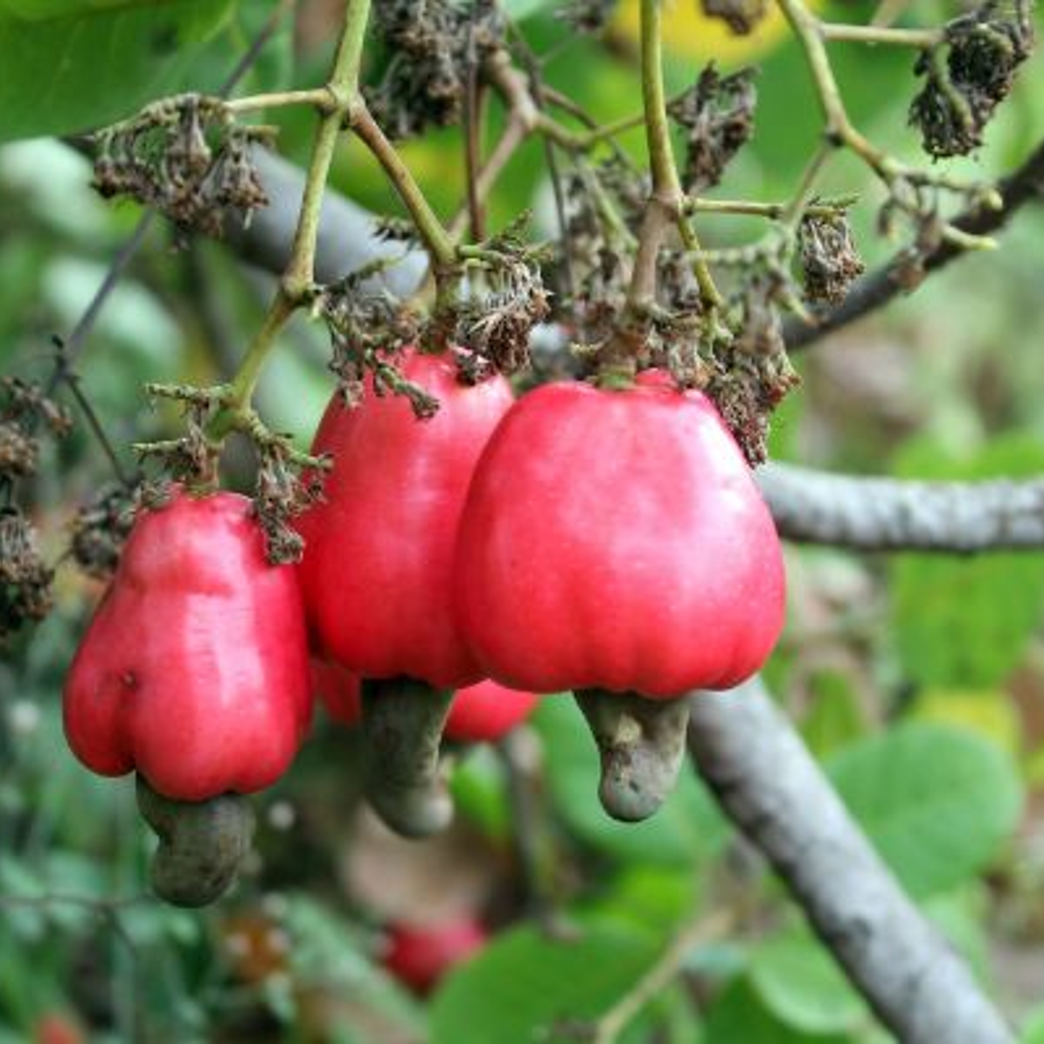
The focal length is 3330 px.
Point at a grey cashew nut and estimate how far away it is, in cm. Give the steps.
Pixel: (405, 755)
Endpoints: (400, 679), (413, 836)
Size in pixels = √((413 - 400)² + (836 - 679)²) = 158 px
Real size ≈ 3.3 cm
Depth = focal length × real size / size in pixels = 3330 × 3.3 / 158 = 69.6 cm
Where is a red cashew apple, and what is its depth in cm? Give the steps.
Pixel: (395, 525)
Endpoints: (371, 677), (421, 356)
Size in pixels = √((421 - 371)² + (677 - 356)²) = 325 px
Real size ≈ 6.6 cm
Depth = focal length × real size / size in pixels = 3330 × 6.6 / 325 = 67.6 cm
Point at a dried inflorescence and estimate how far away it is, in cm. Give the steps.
Pixel: (755, 366)
Endpoints: (747, 460), (771, 270)
Size in pixels = √((771 - 747)² + (460 - 270)²) = 192 px
Real size ≈ 3.8 cm
Depth = focal length × real size / size in pixels = 3330 × 3.8 / 192 = 65.9 cm
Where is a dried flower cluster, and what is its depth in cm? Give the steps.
Pixel: (184, 163)
Endpoints: (100, 144), (259, 181)
Size in pixels = √((259 - 100)² + (181 - 144)²) = 163 px
Real size ≈ 3.3 cm
Depth = focal length × real size / size in pixels = 3330 × 3.3 / 163 = 67.4 cm
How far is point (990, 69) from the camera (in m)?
0.69
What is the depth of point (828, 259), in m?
0.67
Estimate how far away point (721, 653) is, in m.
0.64
